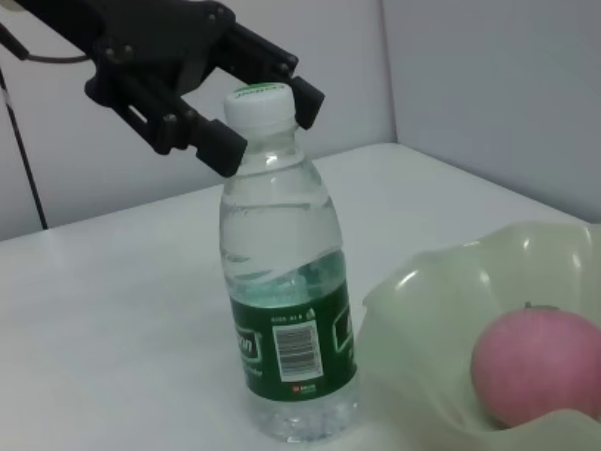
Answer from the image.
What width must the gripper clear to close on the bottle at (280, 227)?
58 millimetres
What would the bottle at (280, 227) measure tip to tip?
180 millimetres
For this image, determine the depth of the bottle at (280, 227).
411 millimetres
